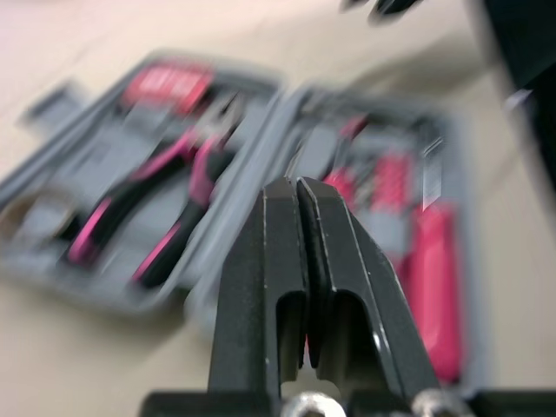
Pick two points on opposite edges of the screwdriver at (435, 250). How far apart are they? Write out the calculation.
Real size ≈ 2.3 cm
Edges: (411, 252), (456, 250)
Size in the image = √((456 − 411)² + (252 − 250)²) = 45 px
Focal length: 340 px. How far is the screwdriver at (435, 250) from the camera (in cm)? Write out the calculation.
Distance = focal length × real size ÷ size in the image = 340 × 2.3 ÷ 45 = 17.4 cm
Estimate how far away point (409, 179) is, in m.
0.21
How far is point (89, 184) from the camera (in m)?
0.22
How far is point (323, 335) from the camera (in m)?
0.06
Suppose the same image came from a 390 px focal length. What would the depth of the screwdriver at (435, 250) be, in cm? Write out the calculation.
Distance = focal length × real size ÷ size in the image = 390 × 2.3 ÷ 45 = 19.9 cm
